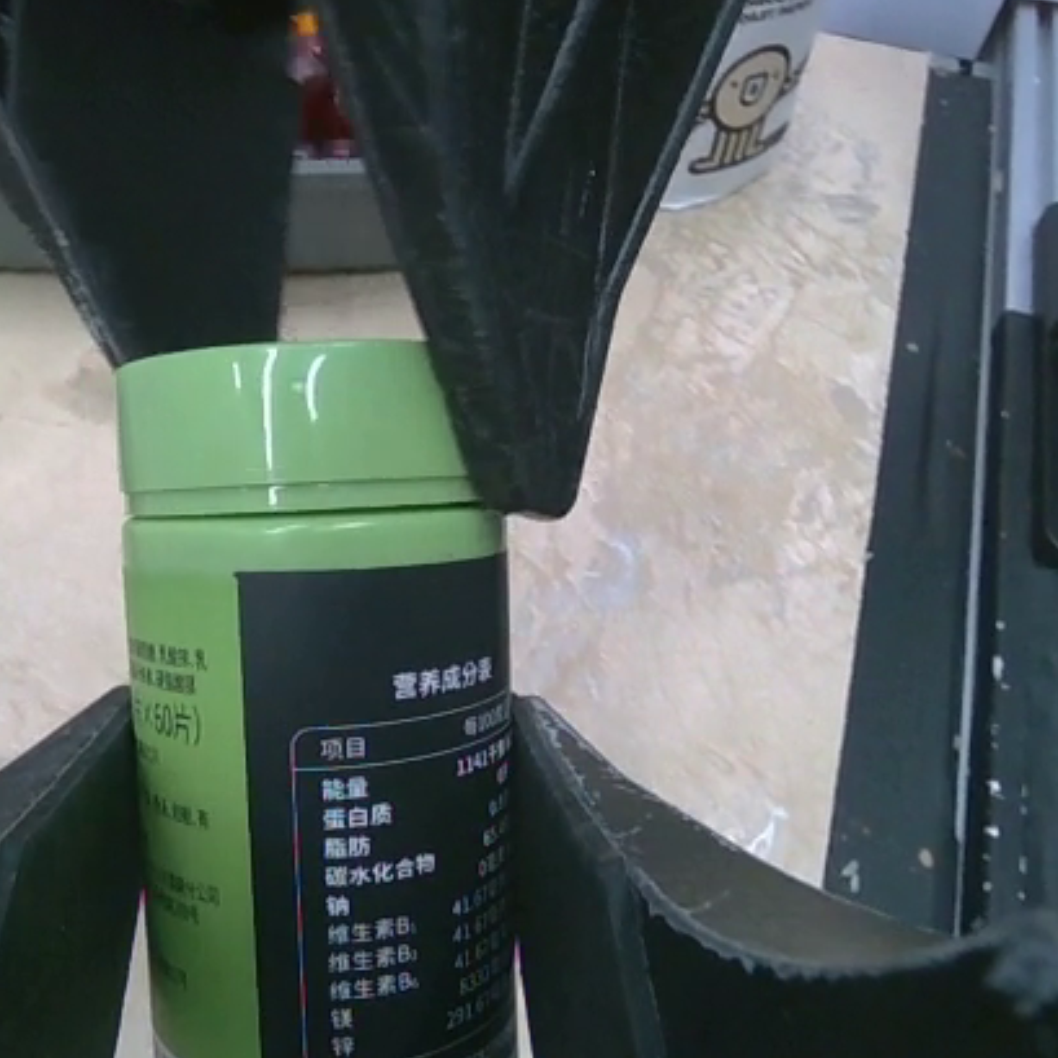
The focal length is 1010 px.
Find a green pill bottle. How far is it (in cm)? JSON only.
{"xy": [314, 565], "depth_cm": 10.7}
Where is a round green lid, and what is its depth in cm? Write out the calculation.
Location: (262, 425)
Opposite edges: (121, 431), (449, 422)
Size in the image = √((449 − 121)² + (431 − 422)²) = 328 px
Actual size ≈ 3.8 cm
Depth = focal length × actual size / size in the image = 1010 × 3.8 / 328 = 11.7 cm
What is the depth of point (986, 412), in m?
0.382
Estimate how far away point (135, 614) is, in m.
0.121
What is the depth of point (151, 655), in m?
0.118
